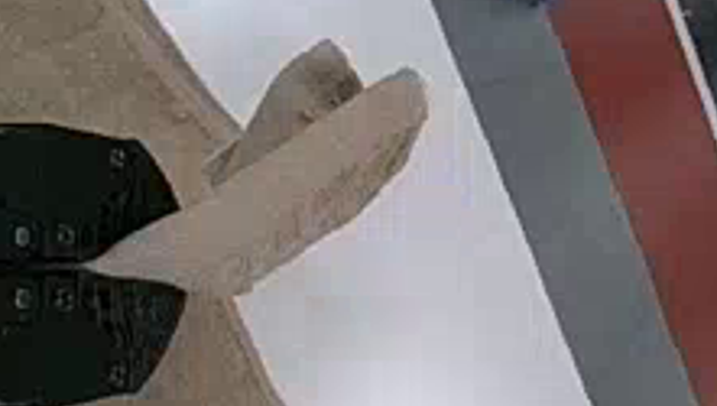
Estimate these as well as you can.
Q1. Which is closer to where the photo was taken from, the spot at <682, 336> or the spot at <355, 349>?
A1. the spot at <355, 349>

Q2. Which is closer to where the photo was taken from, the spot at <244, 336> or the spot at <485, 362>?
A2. the spot at <244, 336>

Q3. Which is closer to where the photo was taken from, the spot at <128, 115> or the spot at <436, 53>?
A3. the spot at <128, 115>

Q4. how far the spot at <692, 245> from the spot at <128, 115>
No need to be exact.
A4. 102 inches

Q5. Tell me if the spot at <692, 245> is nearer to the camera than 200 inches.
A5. yes

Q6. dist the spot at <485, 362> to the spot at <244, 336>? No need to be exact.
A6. 7 inches

